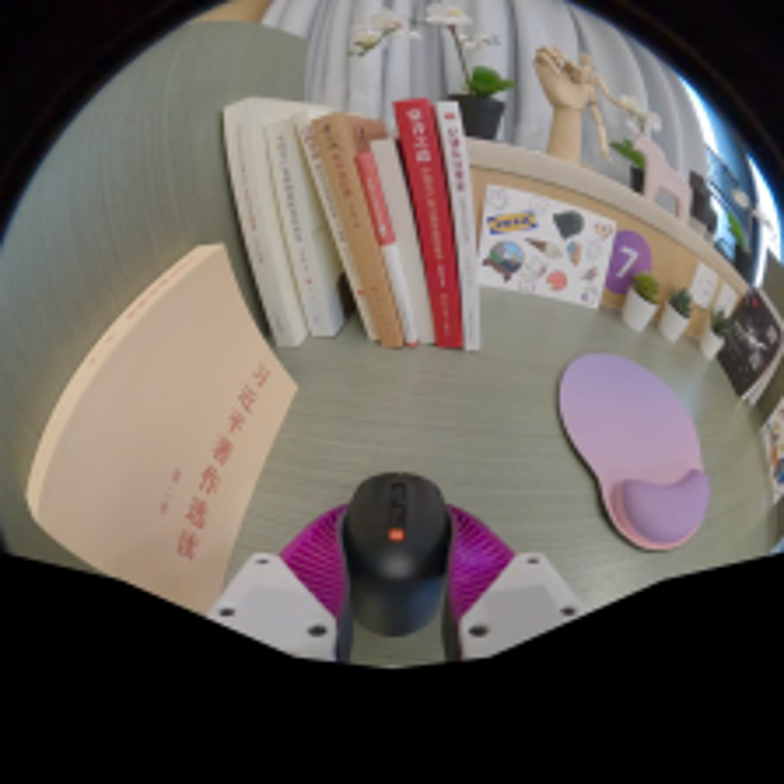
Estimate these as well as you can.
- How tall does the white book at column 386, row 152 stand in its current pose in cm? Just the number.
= 19.7
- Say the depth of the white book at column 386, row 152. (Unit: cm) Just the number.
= 18.2
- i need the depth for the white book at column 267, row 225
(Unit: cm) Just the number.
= 21.8
